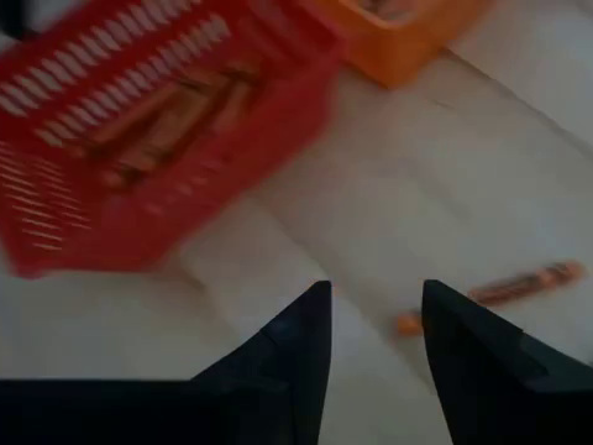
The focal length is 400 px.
1. To aim the TCP right at the orange basket at (394,47), is that up or down in the image?
Up
2. Do you need to move left to be aligned with the red basket at (71,78)? Write 1 for yes and 0 for no.
1
3. Operator question: is the orange basket at (394,47) to the gripper's left in this view? Write 1 for yes and 0 for no.
0
4. Along the line the hand is pointing, how far ahead of the fingertips does the red basket at (71,78) lie? Round it.
12 centimetres
5. Please tell me how far I should go up or down in the tool frame to center on the red basket at (71,78). Round it.
Up 5 centimetres
6. how far ahead along the gripper direction is the orange basket at (394,47)
Round it.
10 centimetres
